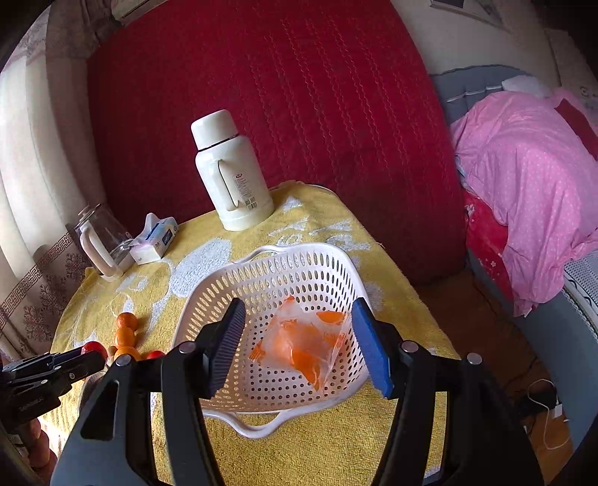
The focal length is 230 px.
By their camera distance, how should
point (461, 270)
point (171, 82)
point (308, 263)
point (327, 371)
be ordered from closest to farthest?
1. point (327, 371)
2. point (308, 263)
3. point (171, 82)
4. point (461, 270)

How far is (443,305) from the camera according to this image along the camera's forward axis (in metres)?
0.91

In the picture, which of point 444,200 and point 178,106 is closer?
point 178,106

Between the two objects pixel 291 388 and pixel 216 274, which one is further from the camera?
pixel 216 274

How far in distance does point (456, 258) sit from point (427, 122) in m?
0.71

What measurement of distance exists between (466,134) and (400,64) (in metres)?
0.51

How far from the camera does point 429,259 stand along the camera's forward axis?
101.3cm

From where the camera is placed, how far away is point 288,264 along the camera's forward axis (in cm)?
24.2

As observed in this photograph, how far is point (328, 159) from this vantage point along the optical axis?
0.89 metres

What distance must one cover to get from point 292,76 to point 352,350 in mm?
1008

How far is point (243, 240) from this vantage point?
0.42 metres

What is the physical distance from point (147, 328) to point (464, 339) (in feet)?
3.55

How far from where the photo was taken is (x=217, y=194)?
427 mm

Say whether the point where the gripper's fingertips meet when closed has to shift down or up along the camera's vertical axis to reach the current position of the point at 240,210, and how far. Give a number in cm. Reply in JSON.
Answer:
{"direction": "up", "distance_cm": 10.6}

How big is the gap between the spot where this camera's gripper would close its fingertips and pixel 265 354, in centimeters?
9.7

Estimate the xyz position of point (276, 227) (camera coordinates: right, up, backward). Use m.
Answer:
(-0.037, 0.034, -0.429)

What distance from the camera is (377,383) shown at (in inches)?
2.79

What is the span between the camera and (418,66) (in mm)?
716

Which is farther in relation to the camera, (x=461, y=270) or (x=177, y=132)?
(x=461, y=270)

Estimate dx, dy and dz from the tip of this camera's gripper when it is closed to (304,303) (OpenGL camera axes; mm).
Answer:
(7, -28, -120)

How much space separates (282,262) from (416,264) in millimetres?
994

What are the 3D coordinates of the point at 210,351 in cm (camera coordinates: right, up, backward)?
(-3.2, -3.9, -7.5)

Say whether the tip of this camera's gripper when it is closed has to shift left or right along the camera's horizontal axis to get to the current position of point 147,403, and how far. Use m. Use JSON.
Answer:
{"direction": "left", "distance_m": 0.057}

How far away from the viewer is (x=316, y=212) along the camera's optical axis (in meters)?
0.43

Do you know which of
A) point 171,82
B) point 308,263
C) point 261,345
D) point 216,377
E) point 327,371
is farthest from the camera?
point 171,82

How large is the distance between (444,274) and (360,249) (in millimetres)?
1019

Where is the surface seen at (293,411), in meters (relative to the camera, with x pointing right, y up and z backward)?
(-0.002, -0.093, -0.105)
